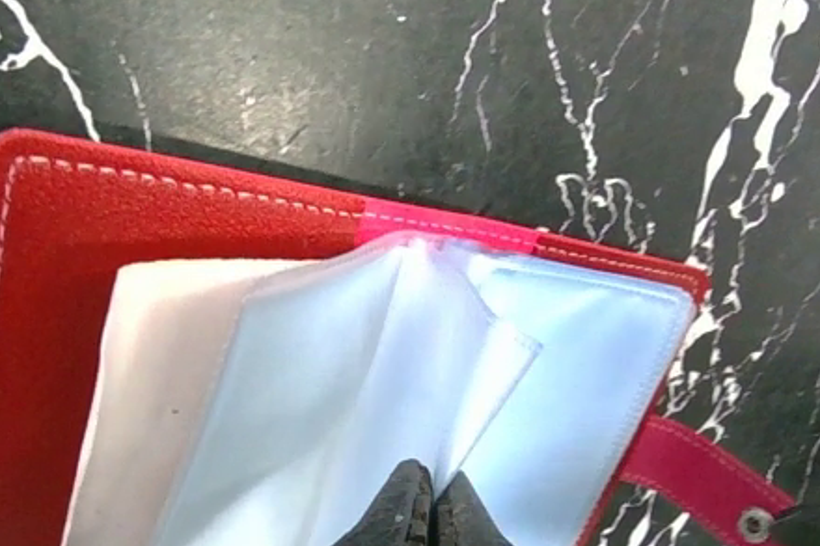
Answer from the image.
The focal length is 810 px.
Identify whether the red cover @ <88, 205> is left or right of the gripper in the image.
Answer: I'm going with left.
